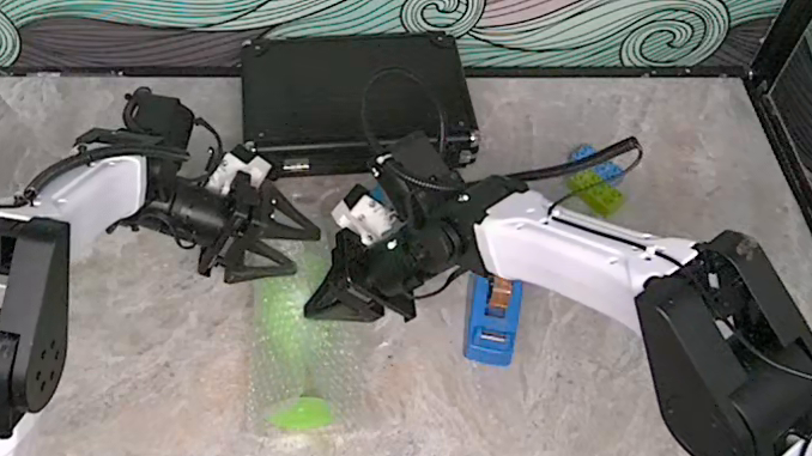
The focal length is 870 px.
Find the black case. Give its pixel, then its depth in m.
(358, 115), 0.818 m
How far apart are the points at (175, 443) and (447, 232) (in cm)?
38.5
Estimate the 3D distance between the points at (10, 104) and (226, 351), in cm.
49.8
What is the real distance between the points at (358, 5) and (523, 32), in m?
0.241
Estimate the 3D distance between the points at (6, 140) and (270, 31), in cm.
38.9
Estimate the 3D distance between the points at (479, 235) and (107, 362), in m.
0.469
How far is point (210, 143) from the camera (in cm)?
90.1
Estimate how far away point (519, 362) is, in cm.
95.6
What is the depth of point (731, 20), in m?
1.230
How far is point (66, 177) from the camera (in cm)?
67.3
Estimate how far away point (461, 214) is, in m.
0.718
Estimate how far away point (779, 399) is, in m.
0.533
